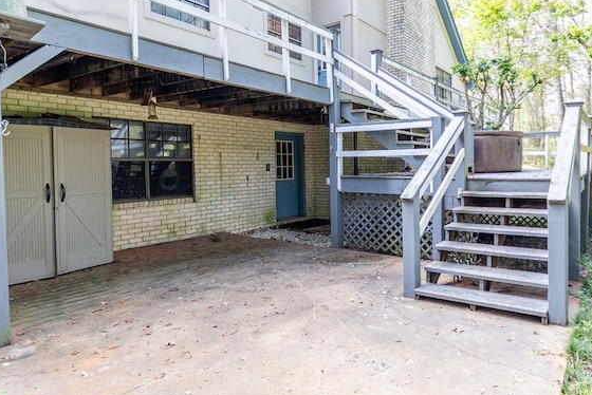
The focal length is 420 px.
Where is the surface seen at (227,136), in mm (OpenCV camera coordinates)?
(-1417, -1261, 8770)

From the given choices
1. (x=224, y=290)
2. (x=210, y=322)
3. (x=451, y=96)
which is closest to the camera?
(x=210, y=322)

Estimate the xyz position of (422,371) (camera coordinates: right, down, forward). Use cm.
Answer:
(84, 115, 277)

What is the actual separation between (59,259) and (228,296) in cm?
243

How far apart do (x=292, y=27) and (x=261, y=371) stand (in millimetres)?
8593

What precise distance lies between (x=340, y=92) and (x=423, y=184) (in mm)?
3318

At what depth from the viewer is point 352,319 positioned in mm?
3729

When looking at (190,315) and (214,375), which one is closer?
(214,375)

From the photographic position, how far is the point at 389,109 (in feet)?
22.8

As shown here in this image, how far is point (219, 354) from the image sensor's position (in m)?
3.08

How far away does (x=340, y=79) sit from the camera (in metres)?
7.14

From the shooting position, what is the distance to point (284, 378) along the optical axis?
2.70 meters

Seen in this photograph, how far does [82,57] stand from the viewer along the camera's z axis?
4.71m

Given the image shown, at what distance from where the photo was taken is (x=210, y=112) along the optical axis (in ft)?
27.4

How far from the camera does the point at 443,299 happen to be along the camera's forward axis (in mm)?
4124

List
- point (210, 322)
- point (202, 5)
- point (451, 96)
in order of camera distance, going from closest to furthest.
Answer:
point (210, 322), point (202, 5), point (451, 96)

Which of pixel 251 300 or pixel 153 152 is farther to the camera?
pixel 153 152

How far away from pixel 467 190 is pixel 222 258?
143 inches

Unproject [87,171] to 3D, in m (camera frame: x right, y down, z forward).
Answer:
(-2.77, -0.34, 5.60)

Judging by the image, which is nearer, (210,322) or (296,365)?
(296,365)

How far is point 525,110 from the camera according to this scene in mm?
27881

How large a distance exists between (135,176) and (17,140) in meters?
2.34

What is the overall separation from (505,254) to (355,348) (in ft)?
6.69
